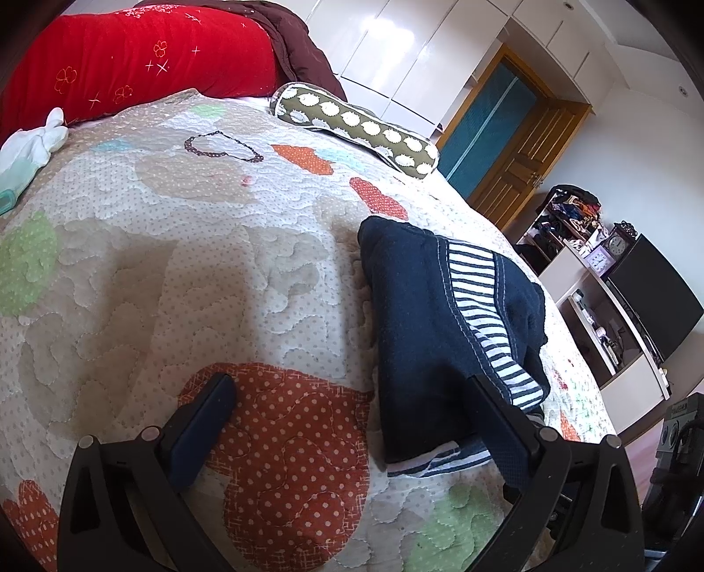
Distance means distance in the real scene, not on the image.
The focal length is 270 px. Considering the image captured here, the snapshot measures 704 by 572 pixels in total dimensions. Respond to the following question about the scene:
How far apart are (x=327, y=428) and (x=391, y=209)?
282 mm

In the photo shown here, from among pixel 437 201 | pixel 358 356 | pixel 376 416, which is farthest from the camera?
pixel 437 201

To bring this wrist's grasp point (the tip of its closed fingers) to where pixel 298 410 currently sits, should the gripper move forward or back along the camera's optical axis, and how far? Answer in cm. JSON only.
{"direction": "back", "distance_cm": 2.5}

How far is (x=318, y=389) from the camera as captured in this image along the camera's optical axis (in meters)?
0.118

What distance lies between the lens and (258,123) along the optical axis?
0.376 metres

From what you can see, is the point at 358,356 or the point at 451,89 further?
the point at 451,89

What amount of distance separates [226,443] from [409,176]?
62.1 cm

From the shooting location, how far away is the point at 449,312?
13.8 centimetres

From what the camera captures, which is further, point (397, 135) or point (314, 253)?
point (397, 135)

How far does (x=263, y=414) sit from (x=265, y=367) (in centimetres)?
2.3

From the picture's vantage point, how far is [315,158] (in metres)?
0.351

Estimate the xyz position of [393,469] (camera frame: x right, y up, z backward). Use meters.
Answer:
(0.018, -0.072, -0.095)

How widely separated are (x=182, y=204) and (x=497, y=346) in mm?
222

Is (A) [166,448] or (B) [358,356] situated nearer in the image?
(A) [166,448]

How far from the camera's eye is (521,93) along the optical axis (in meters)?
2.009

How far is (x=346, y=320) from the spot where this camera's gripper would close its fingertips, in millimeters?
33

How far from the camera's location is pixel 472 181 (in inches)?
113.44

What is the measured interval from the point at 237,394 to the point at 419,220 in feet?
1.068

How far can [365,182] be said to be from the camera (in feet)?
1.145

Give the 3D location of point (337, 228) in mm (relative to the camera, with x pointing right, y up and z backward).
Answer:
(-10, 59, -229)

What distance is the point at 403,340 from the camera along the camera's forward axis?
0.120 metres

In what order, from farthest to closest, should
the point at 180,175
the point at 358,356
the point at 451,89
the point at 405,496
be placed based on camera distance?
1. the point at 451,89
2. the point at 180,175
3. the point at 358,356
4. the point at 405,496

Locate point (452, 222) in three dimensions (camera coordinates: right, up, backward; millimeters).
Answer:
(177, 126, -430)

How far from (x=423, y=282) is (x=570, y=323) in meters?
1.765

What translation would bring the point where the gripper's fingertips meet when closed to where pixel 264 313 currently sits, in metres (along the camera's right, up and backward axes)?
(-0.043, 0.026, -0.003)

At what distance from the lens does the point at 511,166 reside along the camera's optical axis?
2.295 m

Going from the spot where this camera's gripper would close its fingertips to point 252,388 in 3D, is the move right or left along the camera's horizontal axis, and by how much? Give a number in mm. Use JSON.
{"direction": "left", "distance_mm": 40}
